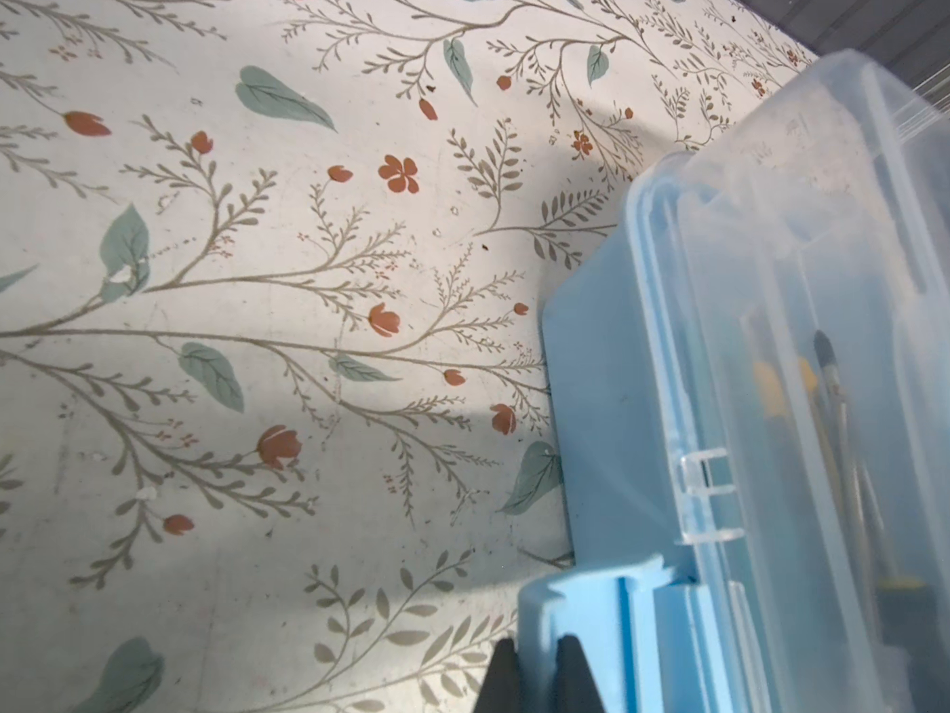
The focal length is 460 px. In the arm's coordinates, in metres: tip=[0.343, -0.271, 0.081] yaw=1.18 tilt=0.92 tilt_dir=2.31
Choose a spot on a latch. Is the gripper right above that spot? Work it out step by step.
Latch: at (597, 630)
Where the gripper would land: (432, 635)
Gap right in the picture ≈ 0.018 m
Gap up in the picture ≈ 0.005 m
Picture right, in the arm's axes = (cos(yaw), sin(yaw)) = (cos(1.18), sin(1.18)) = (0.381, 0.925)
Picture up, in the arm's axes = (-sin(yaw), cos(yaw)) = (-0.925, 0.381)
Move = gap right × picture right + gap up × picture up = 0.018 × (0.381, 0.925) + 0.005 × (-0.925, 0.381) = (0.002, 0.019) m
Target = tip + move = (0.343, -0.271) + (0.002, 0.019) = (0.345, -0.252) m
Length of the move = √(0.002² + 0.019²) = 0.019 m
Lined up (within 0.02 m)? 0.019 < 0.02, so yes
